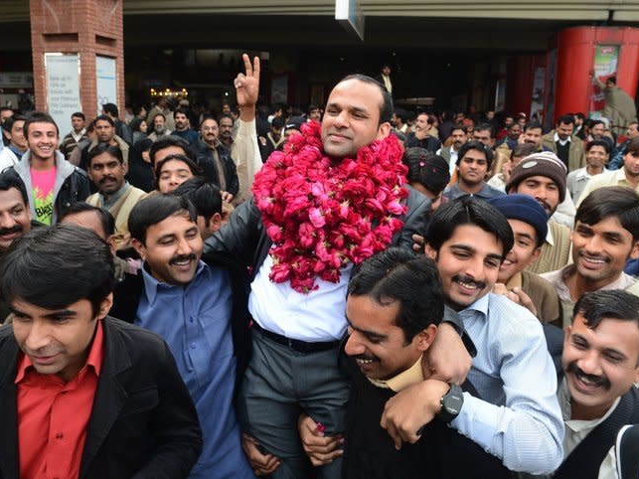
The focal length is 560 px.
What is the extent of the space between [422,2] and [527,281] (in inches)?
473

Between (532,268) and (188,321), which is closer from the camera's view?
(188,321)

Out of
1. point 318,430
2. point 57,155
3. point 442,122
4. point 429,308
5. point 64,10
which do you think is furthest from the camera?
point 442,122

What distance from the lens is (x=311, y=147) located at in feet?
7.58

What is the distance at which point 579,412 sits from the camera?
1909mm

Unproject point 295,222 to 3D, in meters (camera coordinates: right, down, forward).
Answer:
(-0.09, -0.07, 2.15)

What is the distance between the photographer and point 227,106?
1233 cm

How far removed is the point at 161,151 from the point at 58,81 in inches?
284

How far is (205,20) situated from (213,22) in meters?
0.40

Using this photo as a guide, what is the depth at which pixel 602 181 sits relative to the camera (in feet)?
17.6

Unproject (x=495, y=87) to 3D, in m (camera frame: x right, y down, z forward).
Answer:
(6.02, -5.19, 19.43)

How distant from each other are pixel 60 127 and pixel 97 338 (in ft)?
31.9

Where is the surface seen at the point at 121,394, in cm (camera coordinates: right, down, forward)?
(-58, 46, 163)

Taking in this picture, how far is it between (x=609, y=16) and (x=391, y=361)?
1367cm

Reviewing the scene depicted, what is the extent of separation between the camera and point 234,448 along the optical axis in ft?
7.27

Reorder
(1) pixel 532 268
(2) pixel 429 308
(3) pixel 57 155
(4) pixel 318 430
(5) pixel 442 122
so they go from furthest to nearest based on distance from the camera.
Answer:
(5) pixel 442 122
(3) pixel 57 155
(1) pixel 532 268
(4) pixel 318 430
(2) pixel 429 308

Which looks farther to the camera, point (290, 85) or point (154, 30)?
point (290, 85)

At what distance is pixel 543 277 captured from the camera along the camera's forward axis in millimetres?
2669

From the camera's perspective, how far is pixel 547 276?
108 inches

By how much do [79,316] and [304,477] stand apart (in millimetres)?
1150

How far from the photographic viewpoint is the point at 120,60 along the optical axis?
10.7m

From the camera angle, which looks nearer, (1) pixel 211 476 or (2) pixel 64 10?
(1) pixel 211 476

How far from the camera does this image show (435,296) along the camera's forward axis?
5.19 feet
